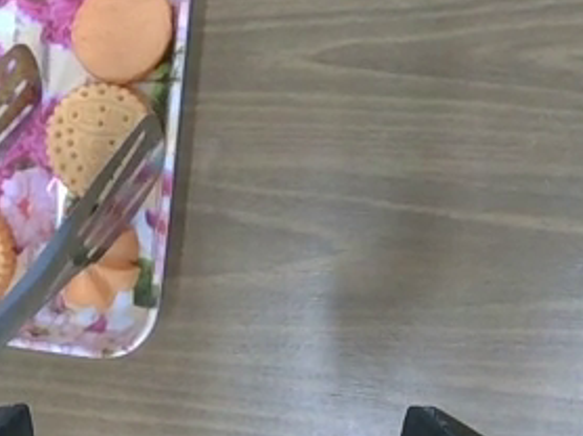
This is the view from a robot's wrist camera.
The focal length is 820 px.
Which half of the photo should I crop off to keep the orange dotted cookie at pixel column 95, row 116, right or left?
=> right
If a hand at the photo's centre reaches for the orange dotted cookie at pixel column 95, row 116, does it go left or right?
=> left
